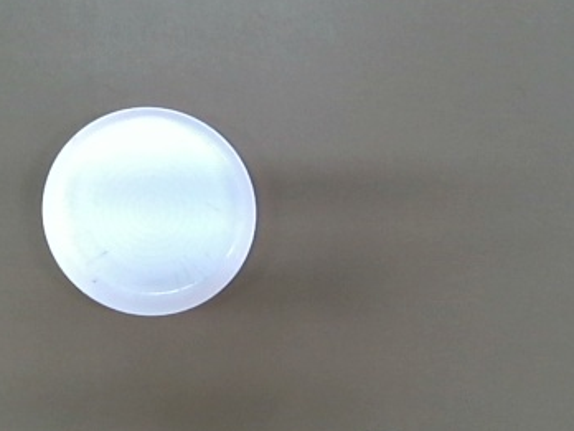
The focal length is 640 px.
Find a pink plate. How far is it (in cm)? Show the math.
Position in the image: (150, 208)
Edge pixels: (73, 135), (224, 286)
Span in pixels = √((224 − 73)² + (286 − 135)²) = 214 px
Real span ≈ 18.5 cm
Depth = focal length × real span ÷ span in pixels = 640 × 18.5 ÷ 214 = 55.3 cm
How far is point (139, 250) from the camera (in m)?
0.57
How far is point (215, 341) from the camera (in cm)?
60.0
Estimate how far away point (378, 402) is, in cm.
61.5
